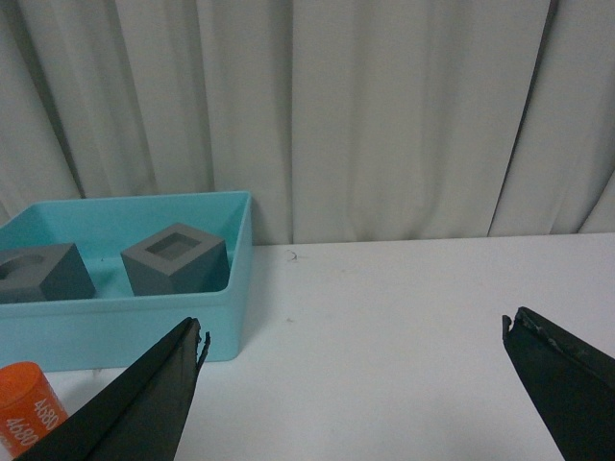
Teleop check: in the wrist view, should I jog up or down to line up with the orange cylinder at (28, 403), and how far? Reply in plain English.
Target offset 198 millimetres down.
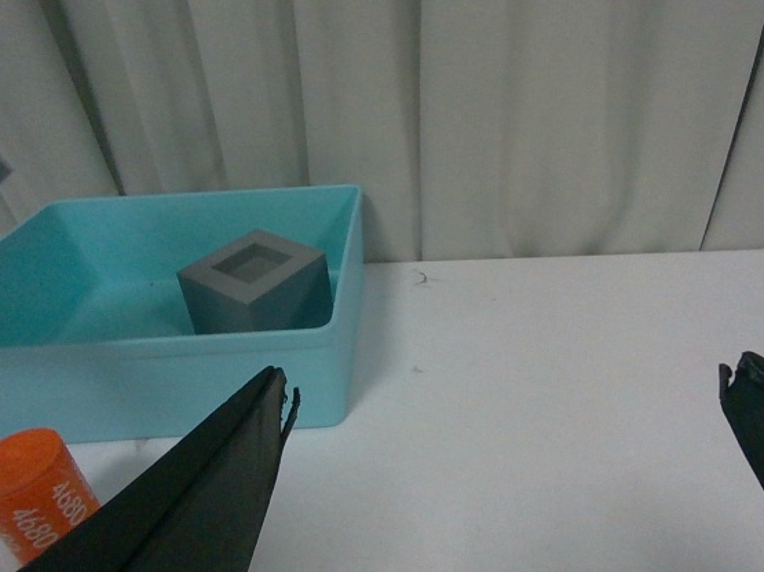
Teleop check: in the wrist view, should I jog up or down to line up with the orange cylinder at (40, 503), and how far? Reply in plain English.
Target offset 205 millimetres down.
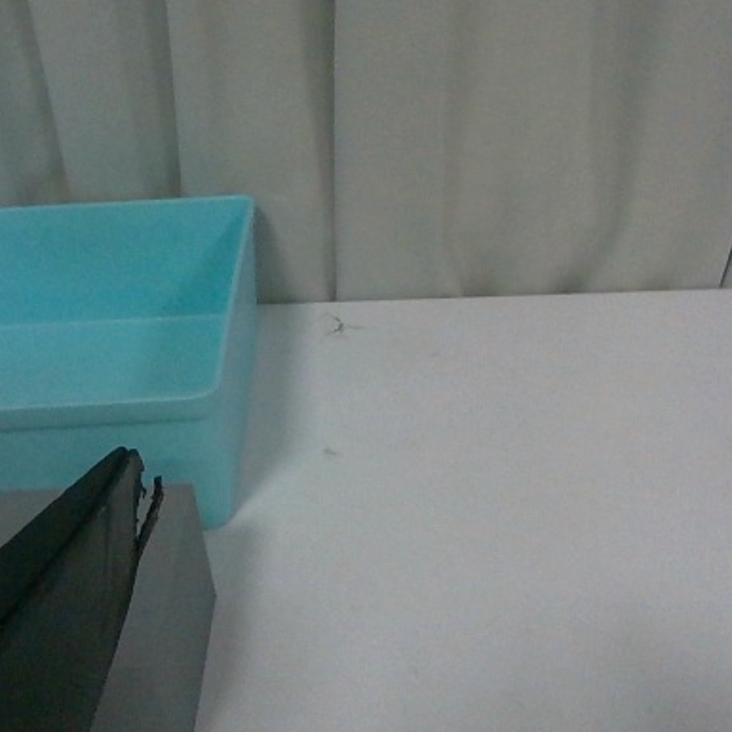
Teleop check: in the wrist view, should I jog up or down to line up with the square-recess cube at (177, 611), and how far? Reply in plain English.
Target offset 201 millimetres down.
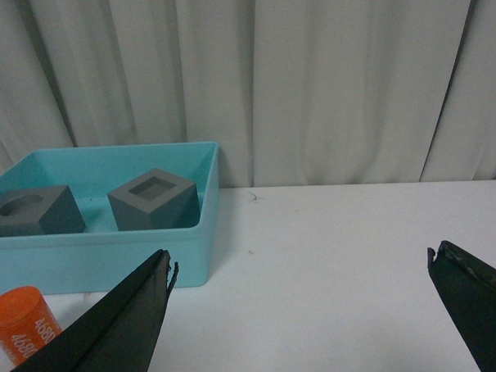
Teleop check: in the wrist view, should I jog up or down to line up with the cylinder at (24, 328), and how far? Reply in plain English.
Target offset 200 millimetres down.
